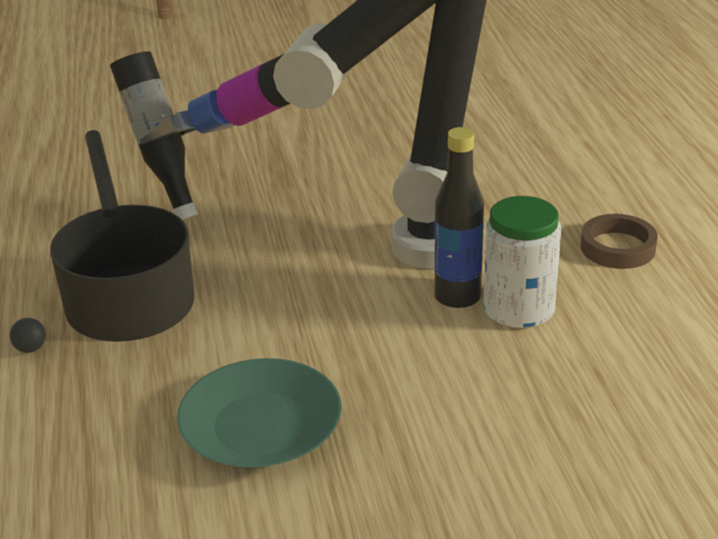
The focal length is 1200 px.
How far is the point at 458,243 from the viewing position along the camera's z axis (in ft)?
4.767

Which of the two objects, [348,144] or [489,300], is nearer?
[489,300]

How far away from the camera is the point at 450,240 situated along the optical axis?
1454mm

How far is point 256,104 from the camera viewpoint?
1.512 meters

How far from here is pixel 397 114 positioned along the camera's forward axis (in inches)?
76.83

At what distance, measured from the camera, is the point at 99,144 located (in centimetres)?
164.4

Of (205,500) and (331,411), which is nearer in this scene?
(205,500)

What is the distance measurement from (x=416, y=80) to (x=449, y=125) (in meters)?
0.594

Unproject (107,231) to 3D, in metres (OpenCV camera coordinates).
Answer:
(-0.328, -0.050, 1.565)

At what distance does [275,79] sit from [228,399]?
0.392 metres

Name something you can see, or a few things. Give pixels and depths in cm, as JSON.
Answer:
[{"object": "ball", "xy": [27, 335], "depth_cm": 143.1}]

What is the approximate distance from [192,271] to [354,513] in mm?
493

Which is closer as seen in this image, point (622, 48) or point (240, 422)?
point (240, 422)

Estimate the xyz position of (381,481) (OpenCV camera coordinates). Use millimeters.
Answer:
(23, 223, 1259)

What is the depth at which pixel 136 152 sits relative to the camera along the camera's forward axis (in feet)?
6.132

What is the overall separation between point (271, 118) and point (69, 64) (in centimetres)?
44.2

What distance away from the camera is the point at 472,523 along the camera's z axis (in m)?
1.207

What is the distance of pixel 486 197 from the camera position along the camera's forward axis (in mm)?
1727
